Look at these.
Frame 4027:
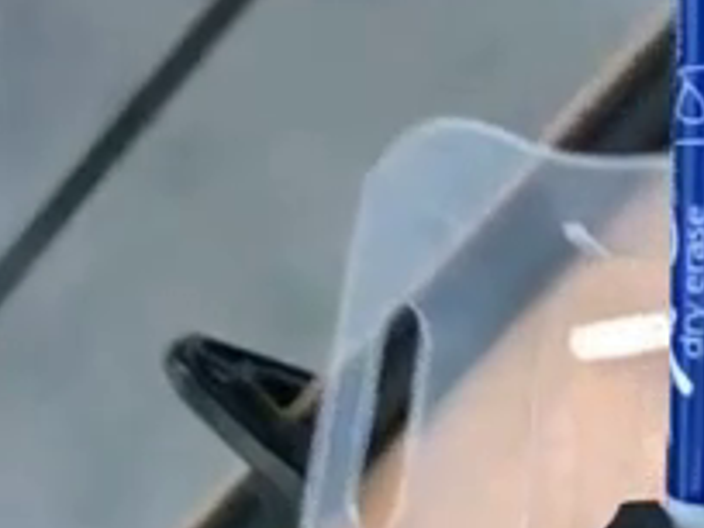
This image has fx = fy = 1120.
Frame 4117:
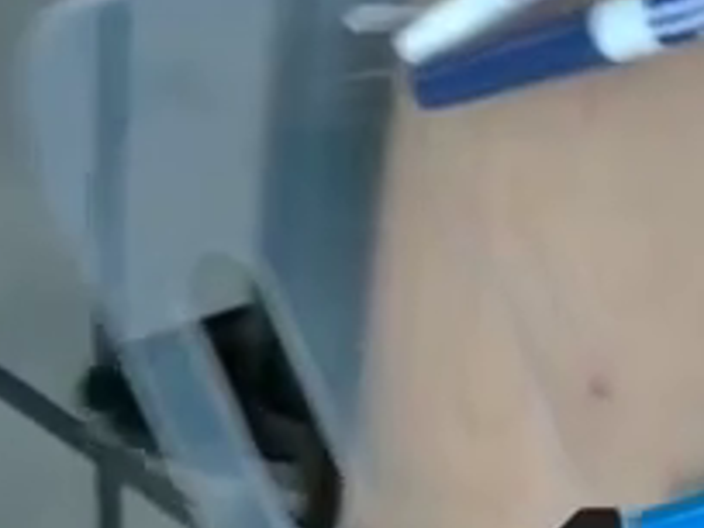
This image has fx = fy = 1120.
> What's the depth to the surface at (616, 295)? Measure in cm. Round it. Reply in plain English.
About 23 cm.
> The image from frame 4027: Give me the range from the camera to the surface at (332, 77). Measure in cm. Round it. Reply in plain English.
I'd estimate 155 cm.
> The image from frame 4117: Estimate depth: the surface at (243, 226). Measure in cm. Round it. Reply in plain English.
Its depth is about 23 cm.
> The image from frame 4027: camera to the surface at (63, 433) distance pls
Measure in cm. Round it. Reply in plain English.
Depth: 159 cm.
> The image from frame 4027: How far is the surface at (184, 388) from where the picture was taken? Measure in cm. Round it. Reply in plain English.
About 35 cm from the camera.
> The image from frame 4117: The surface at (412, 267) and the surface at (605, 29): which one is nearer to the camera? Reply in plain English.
The surface at (605, 29) is nearer.
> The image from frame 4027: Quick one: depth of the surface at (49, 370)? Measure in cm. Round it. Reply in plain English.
Close to 165 cm.
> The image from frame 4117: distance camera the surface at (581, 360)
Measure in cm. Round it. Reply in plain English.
Maybe 24 cm.
